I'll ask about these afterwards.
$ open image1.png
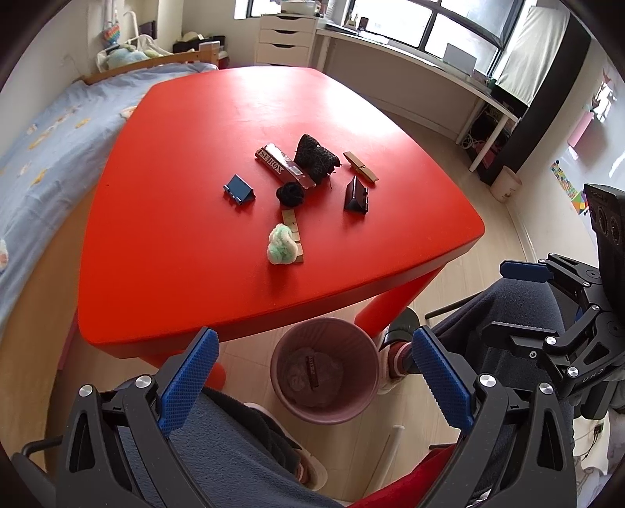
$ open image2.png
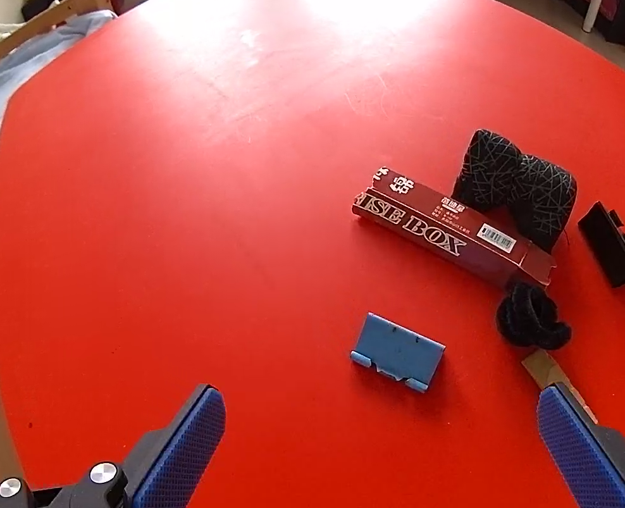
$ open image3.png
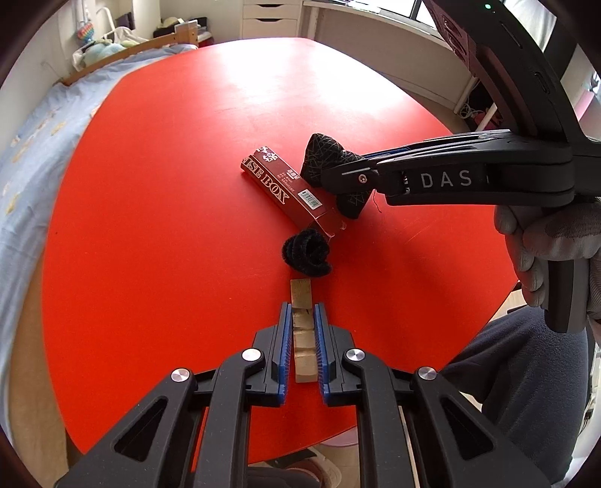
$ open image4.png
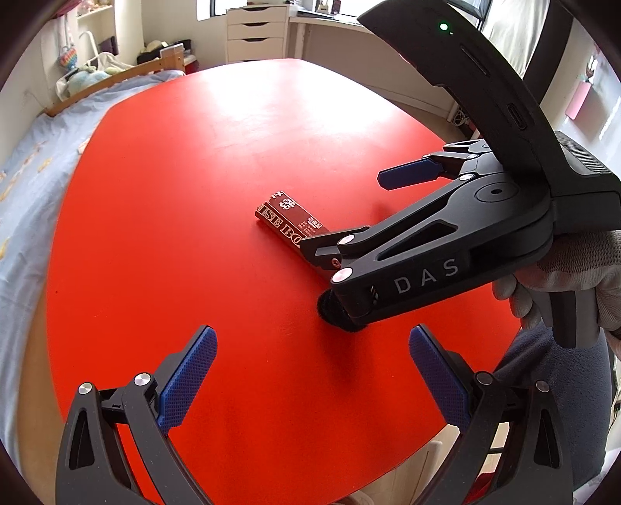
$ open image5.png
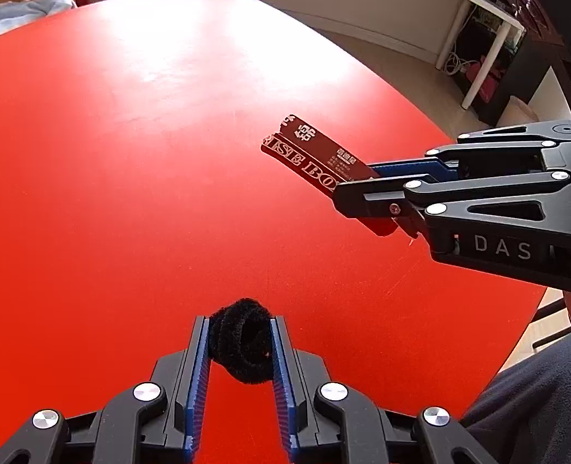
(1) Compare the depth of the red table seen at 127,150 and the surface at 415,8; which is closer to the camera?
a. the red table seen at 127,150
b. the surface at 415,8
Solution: a. the red table seen at 127,150
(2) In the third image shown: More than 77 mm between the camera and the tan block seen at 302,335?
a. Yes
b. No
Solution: a. Yes
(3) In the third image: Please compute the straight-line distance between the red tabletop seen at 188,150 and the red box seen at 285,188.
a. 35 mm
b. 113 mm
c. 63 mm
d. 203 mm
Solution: b. 113 mm
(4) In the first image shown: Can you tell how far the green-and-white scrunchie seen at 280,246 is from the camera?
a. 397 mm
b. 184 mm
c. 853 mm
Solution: b. 184 mm
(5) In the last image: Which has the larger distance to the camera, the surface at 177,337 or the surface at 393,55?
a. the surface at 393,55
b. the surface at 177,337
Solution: a. the surface at 393,55
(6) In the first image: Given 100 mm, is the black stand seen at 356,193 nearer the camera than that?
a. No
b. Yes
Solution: a. No
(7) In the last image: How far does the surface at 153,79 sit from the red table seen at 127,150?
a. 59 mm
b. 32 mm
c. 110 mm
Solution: c. 110 mm
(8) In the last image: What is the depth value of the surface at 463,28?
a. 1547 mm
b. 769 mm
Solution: a. 1547 mm
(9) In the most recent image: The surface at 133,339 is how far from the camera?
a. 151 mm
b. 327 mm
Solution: a. 151 mm
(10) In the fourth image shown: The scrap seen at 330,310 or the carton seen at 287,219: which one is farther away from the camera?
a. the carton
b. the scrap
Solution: a. the carton
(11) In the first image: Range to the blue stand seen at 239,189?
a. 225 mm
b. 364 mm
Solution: a. 225 mm
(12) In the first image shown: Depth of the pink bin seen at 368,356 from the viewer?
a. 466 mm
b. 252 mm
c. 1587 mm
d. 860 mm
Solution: a. 466 mm
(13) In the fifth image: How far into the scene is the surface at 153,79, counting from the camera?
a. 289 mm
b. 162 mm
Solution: a. 289 mm
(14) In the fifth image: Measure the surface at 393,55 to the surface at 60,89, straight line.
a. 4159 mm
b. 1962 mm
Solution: b. 1962 mm
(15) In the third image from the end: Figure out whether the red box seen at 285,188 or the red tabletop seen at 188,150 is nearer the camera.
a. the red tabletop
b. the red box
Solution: b. the red box
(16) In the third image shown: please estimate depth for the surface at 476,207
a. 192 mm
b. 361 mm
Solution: a. 192 mm
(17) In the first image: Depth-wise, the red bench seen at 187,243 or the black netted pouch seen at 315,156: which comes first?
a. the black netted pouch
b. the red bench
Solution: b. the red bench
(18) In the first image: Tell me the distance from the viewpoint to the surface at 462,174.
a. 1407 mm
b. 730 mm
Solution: a. 1407 mm
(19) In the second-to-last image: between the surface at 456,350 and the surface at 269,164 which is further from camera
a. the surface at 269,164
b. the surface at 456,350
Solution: a. the surface at 269,164
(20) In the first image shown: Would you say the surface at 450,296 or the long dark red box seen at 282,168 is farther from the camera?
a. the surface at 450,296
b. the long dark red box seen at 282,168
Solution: a. the surface at 450,296
